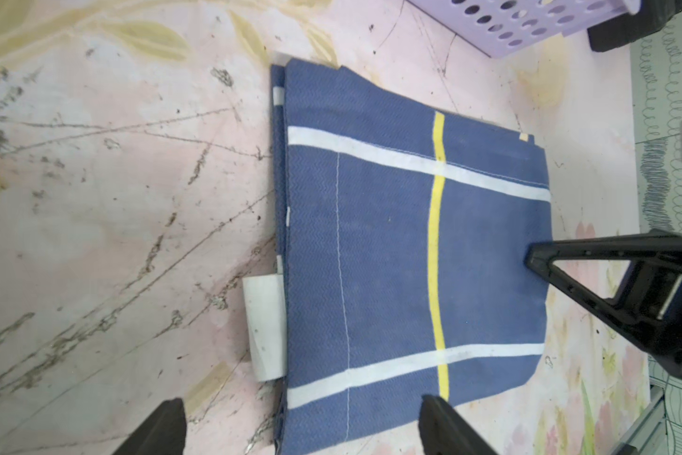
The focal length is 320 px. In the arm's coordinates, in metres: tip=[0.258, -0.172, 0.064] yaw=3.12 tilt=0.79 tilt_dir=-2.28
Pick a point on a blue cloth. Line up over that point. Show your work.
Blue cloth: pixel (356, 206)
Spot straight below the gripper: (242, 374)
Error right in the image: about 0.054 m
Error up in the image: about 0.072 m
Image right, in the arm's axes = (cos(yaw), sin(yaw)) = (cos(3.12), sin(3.12)) = (-1.000, 0.022)
Image up, in the arm's axes = (-sin(yaw), cos(yaw)) = (-0.022, -1.000)
Move = error right * image right + error up * image up = 0.054 * (-1.000, 0.022) + 0.072 * (-0.022, -1.000) = (-0.056, -0.071) m
New position = tip + move = (0.258, -0.172) + (-0.056, -0.071) = (0.202, -0.243) m
Length of the move = sqrt((-0.056)^2 + (-0.071)^2) = 0.090 m
Lined up before the move (within 0.02 m)? 0.090 >= 0.02, so no
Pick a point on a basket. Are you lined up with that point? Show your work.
Basket: pixel (510, 4)
Spot straight below the gripper: (242, 374)
Error right in the image: about 0.155 m
Error up in the image: about 0.198 m
Image right, in the arm's axes = (cos(yaw), sin(yaw)) = (cos(3.12), sin(3.12)) = (-1.000, 0.022)
Image up, in the arm's axes = (-sin(yaw), cos(yaw)) = (-0.022, -1.000)
Move = error right * image right + error up * image up = 0.155 * (-1.000, 0.022) + 0.198 * (-0.022, -1.000) = (-0.159, -0.195) m
New position = tip + move = (0.258, -0.172) + (-0.159, -0.195) = (0.099, -0.367) m
Length of the move = sqrt((-0.159)^2 + (-0.195)^2) = 0.252 m
Lined up (within 0.02 m)? 0.252 >= 0.02, so no
